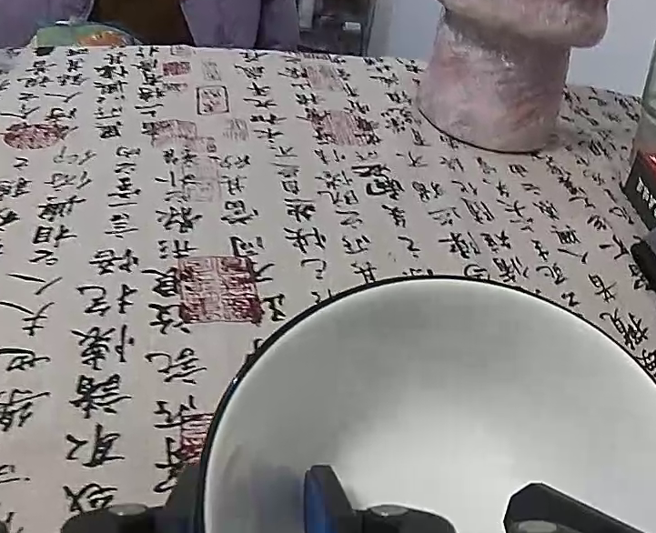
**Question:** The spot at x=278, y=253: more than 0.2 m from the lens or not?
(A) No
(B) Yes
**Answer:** (B)

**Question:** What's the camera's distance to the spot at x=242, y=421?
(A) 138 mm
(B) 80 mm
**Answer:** (A)

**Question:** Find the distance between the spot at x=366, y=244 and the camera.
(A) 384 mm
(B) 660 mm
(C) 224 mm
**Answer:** (A)

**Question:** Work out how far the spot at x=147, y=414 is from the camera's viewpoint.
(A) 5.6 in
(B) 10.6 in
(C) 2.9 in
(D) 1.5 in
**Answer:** (B)

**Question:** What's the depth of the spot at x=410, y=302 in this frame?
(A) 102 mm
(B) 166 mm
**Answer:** (B)

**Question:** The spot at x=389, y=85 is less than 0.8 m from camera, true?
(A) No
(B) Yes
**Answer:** (B)

